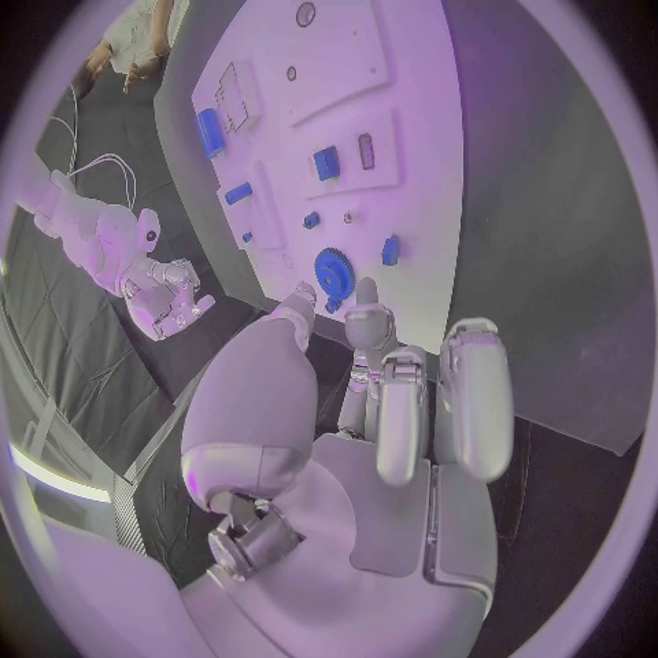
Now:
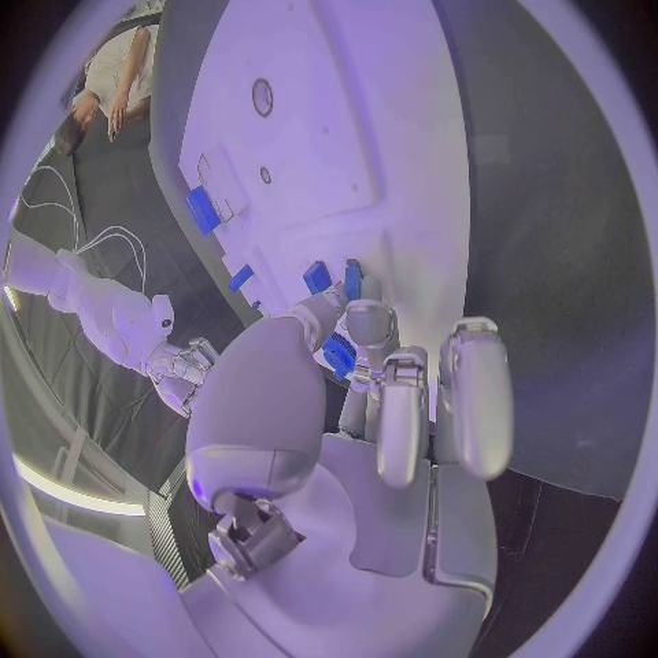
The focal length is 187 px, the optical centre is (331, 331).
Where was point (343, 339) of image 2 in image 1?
[341, 252]
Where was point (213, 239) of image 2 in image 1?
[209, 177]
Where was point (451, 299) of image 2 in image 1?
[452, 166]
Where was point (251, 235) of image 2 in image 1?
[257, 149]
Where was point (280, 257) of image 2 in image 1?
[285, 164]
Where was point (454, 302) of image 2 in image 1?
[455, 169]
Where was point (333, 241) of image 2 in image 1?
[347, 124]
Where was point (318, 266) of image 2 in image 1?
[329, 147]
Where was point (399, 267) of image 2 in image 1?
[405, 141]
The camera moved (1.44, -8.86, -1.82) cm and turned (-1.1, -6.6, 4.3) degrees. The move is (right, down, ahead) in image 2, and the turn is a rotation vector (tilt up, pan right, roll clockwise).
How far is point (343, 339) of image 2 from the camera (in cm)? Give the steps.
Match in image 1: (341, 252)
Lens distortion: too large to triangulate
Depth ≈ 23.0 cm
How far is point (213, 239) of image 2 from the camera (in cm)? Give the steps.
Match in image 1: (209, 177)
Lens distortion: too large to triangulate
Depth ≈ 33.8 cm
